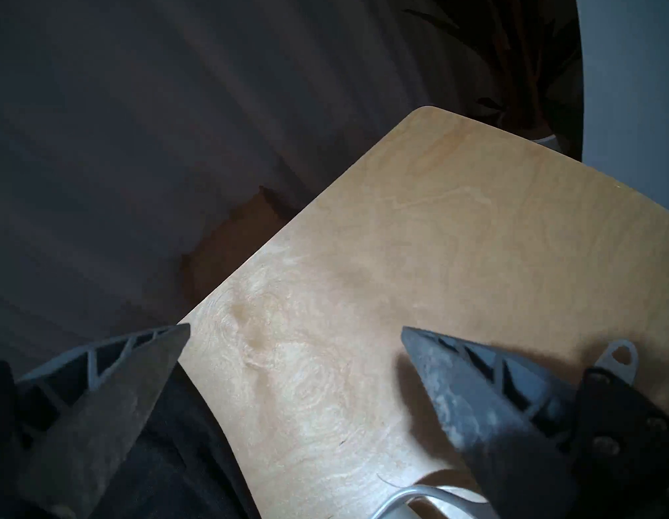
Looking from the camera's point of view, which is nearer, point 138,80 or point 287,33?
point 138,80

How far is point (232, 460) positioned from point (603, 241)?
0.333m

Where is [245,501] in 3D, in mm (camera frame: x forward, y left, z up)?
(229, 65, -188)

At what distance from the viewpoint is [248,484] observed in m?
0.244

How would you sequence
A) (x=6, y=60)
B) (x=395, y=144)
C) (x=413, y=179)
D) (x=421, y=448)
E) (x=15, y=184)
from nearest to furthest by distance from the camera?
(x=421, y=448) < (x=413, y=179) < (x=395, y=144) < (x=6, y=60) < (x=15, y=184)

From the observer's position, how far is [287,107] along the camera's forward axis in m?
0.890

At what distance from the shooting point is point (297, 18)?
2.445ft

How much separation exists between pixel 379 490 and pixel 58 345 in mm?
1254

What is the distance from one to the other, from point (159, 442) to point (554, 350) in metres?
0.340

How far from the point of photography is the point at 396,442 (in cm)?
21.7

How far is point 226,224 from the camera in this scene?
1.067 metres

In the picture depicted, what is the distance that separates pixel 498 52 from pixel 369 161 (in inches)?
28.88

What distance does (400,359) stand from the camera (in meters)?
0.245

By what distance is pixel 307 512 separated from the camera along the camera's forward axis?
215 mm

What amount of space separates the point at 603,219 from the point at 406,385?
0.615 ft

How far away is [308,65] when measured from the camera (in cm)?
83.9

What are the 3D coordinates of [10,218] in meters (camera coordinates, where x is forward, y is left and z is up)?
(0.696, 0.894, 0.102)

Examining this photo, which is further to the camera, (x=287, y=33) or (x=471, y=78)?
(x=471, y=78)

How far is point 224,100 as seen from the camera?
80.6 centimetres

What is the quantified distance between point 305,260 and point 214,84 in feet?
2.259

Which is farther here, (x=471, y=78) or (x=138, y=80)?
(x=471, y=78)

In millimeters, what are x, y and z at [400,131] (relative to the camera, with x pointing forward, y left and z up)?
(370, -79, 149)

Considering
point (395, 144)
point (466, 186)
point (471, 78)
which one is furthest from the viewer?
point (471, 78)
